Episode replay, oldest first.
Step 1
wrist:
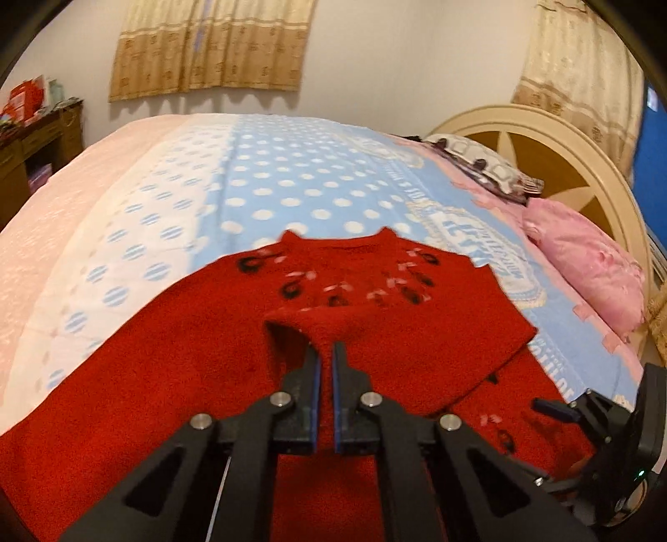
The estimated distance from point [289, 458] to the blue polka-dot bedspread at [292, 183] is 17.1in.
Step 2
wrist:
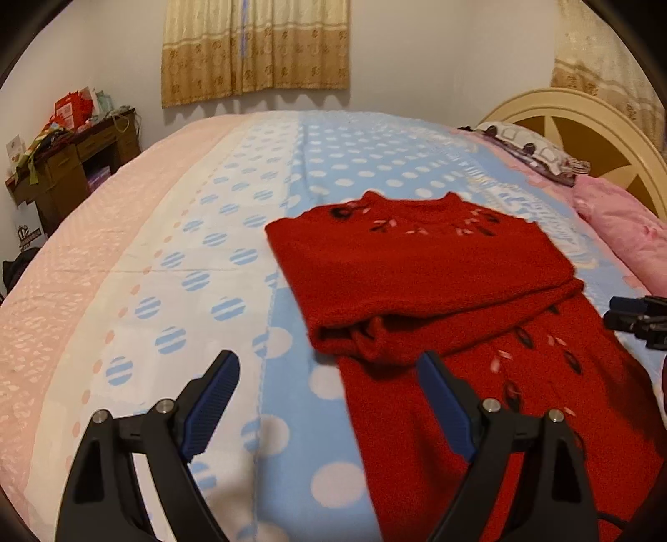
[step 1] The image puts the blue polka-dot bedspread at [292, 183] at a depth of 17.6in.
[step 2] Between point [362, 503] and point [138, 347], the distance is 8.1in.
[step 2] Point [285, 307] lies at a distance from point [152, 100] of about 94.1in.
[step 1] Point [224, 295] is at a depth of 9.1in.
